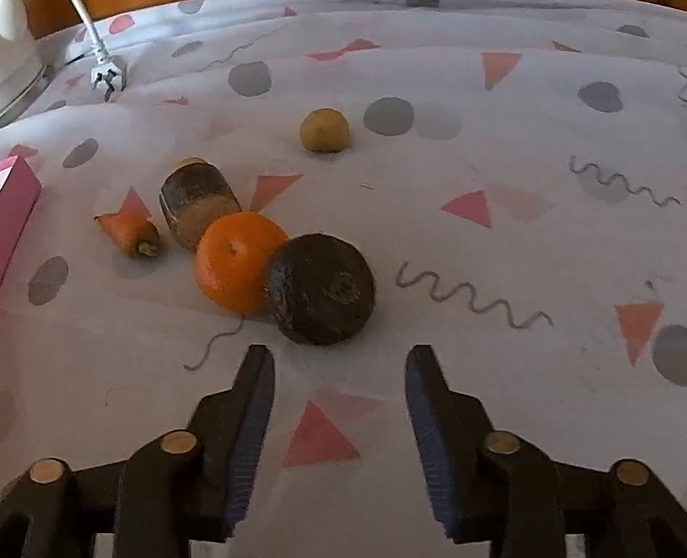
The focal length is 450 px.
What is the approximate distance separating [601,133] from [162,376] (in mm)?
259

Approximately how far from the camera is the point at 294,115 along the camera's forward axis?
0.855 feet

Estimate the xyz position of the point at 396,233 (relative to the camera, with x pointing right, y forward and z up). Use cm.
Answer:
(2.4, 20.2, 2.0)

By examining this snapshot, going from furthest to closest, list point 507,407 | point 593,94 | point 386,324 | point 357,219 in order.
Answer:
point 593,94, point 357,219, point 386,324, point 507,407

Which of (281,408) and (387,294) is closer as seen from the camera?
(281,408)

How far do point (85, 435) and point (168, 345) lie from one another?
0.177 ft

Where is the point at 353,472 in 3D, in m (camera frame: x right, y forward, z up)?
(0.003, 0.142, -0.065)

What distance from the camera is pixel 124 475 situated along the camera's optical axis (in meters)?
0.068

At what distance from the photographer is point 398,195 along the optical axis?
0.215 meters

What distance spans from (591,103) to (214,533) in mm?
284

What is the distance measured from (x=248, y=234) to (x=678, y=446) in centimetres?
18.5

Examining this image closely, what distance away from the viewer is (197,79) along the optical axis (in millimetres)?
280

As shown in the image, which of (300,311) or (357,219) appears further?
(357,219)

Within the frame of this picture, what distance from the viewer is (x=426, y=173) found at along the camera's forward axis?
0.222m

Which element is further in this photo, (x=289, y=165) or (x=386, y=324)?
(x=289, y=165)

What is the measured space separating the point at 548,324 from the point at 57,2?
59.1cm

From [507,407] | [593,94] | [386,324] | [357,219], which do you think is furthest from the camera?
[593,94]

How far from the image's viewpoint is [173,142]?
0.839ft

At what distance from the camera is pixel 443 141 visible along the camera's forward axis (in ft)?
0.763

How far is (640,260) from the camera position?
174 mm

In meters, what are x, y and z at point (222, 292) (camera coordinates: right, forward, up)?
(-0.046, 0.168, -0.005)

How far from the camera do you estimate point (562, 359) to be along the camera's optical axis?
15.5 centimetres

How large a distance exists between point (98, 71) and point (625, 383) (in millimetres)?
422
